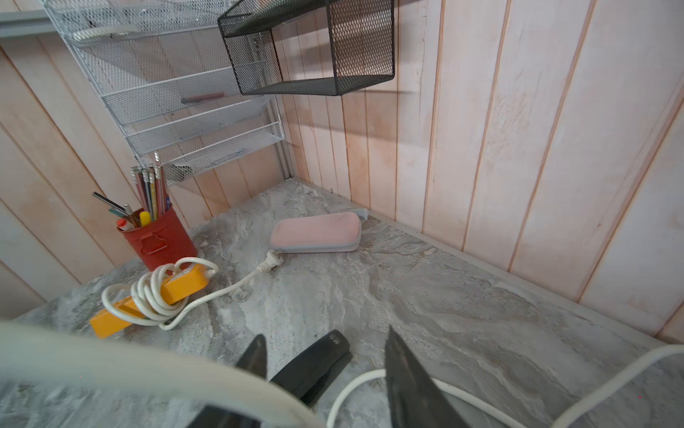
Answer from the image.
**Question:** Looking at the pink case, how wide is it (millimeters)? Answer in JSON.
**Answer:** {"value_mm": 70}

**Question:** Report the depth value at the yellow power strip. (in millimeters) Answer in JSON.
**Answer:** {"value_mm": 378}

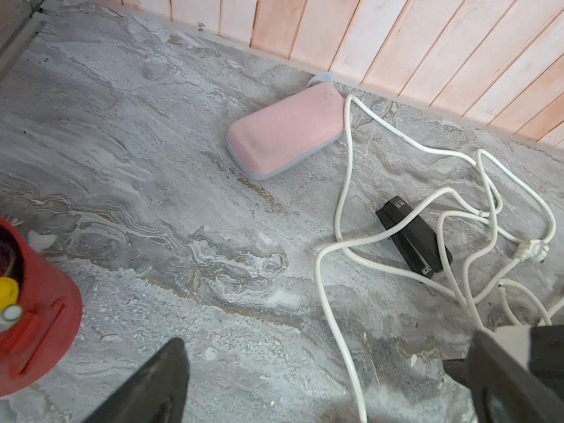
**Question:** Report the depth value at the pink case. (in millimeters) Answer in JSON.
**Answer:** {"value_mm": 364}

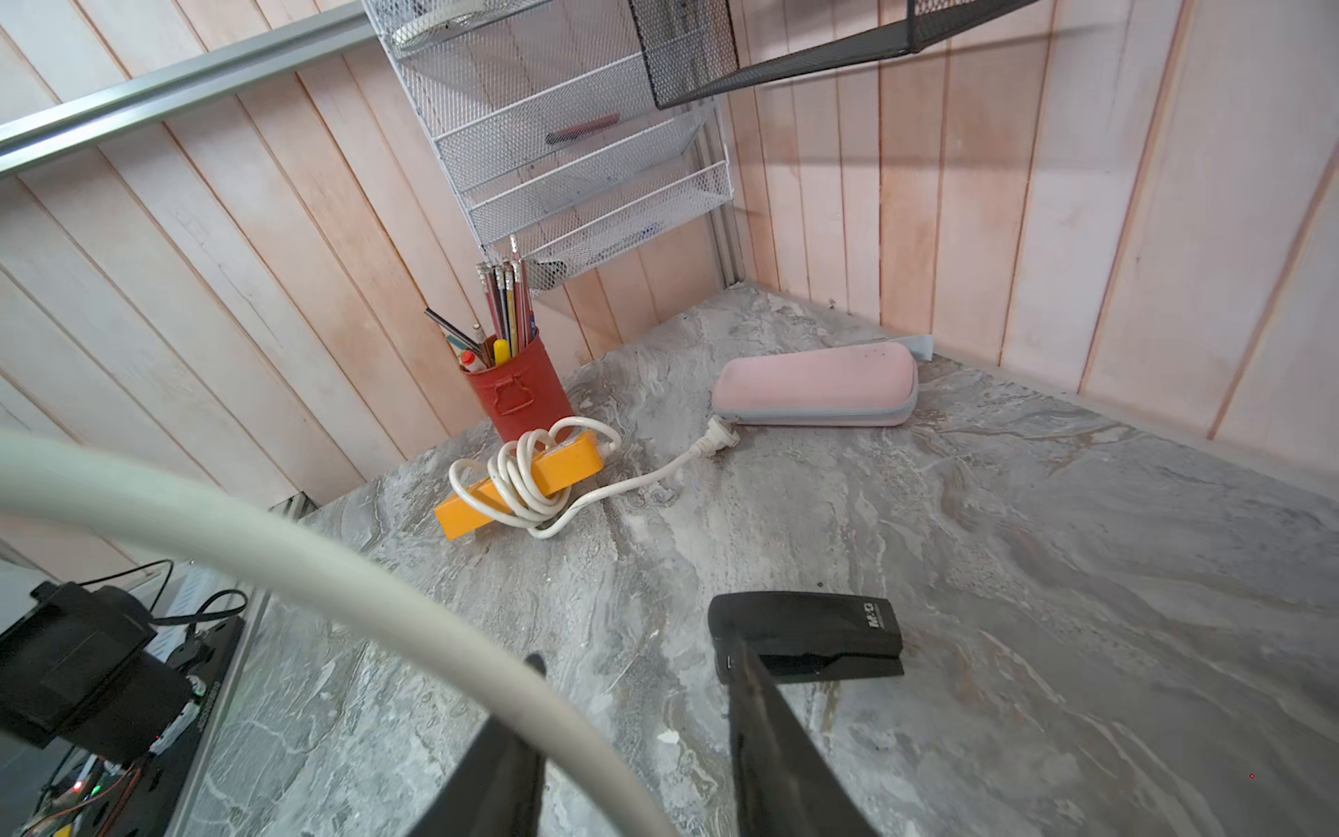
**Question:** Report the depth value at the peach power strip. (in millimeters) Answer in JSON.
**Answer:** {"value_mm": 417}

